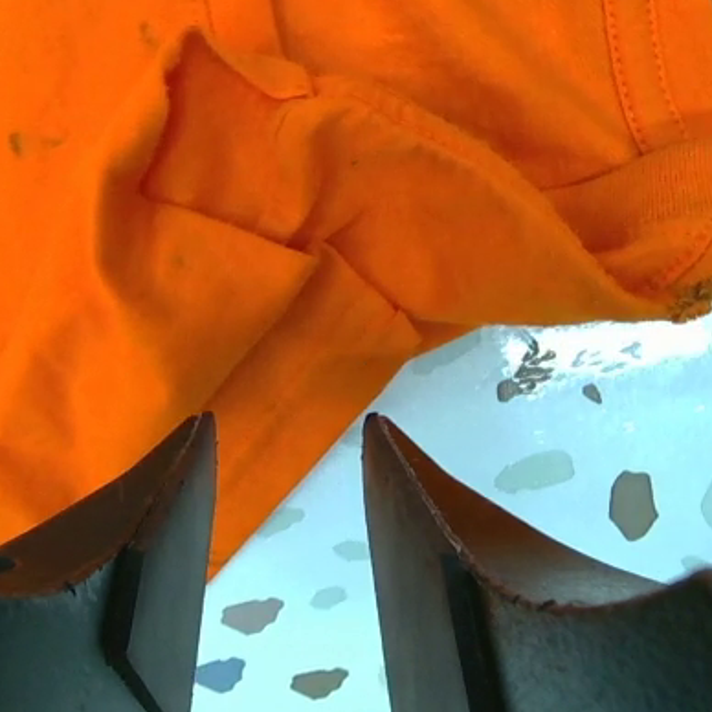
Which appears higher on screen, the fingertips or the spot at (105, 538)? The fingertips are higher in the shot.
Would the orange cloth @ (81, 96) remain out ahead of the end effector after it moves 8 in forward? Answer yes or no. No.
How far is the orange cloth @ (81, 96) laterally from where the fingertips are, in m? Close to 0.053 m to the left.
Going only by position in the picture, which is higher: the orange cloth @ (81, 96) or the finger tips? In the picture, the orange cloth @ (81, 96) appears higher than the finger tips.
